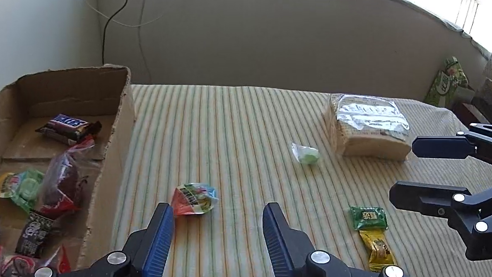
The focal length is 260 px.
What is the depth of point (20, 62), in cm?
29.3
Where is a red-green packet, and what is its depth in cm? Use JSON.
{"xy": [194, 197], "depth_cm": 19.4}
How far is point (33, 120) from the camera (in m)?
0.26
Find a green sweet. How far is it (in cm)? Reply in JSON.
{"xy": [367, 217], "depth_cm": 20.2}
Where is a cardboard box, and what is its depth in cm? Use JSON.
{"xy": [107, 154], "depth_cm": 15.9}
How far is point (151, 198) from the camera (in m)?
0.21
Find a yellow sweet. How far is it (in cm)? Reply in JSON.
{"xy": [380, 248], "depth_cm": 16.9}
